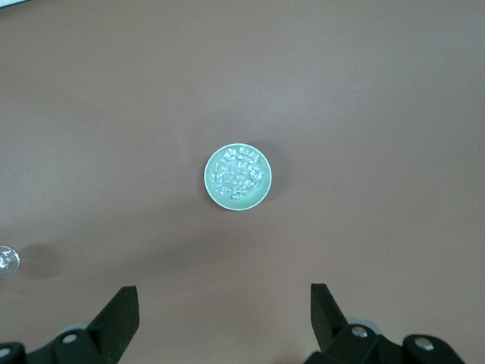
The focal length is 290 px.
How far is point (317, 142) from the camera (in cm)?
62.4
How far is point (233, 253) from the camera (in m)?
0.657
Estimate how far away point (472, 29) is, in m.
0.592
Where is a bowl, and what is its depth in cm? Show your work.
Pixel: (246, 202)
Endpoints: (204, 177), (271, 177)
Size in pixels = 271 - 204 = 67 px
Actual size ≈ 13.7 cm
Distance = focal length · actual size / size in pixels = 290 · 13.7 / 67 = 59.3 cm
